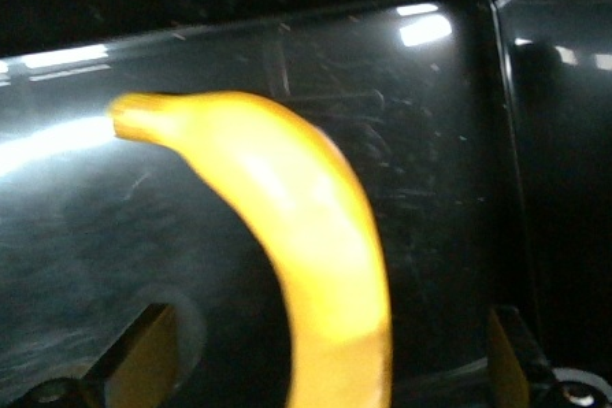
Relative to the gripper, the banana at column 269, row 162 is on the left.
